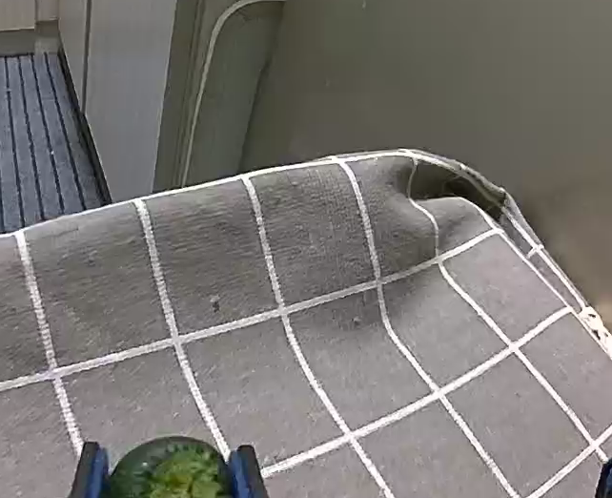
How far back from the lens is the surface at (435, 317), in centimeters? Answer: 18.4 centimeters
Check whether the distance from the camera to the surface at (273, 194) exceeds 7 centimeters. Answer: yes
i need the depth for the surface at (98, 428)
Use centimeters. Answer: 12.6 centimeters
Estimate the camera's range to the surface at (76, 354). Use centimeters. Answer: 13.2 centimeters
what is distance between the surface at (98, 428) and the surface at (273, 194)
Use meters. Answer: 0.081 meters
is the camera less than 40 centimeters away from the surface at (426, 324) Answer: yes
